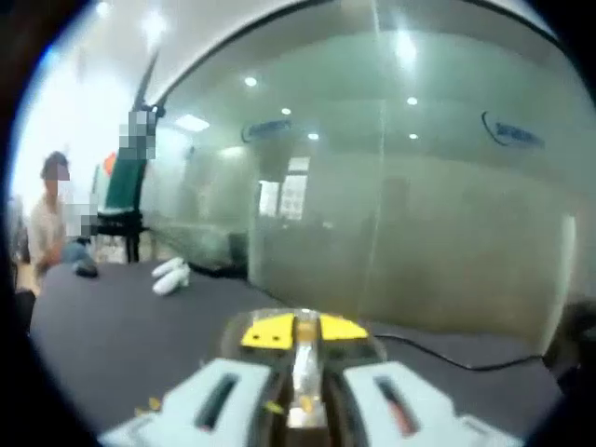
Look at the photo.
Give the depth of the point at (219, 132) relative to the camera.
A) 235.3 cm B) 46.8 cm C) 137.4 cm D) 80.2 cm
D

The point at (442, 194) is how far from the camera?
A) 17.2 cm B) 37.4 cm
B

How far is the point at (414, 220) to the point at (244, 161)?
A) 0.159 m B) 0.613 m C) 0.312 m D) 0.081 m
B

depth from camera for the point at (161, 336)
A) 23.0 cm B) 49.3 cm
A

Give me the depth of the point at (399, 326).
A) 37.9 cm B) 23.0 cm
A

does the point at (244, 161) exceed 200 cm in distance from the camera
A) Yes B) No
B

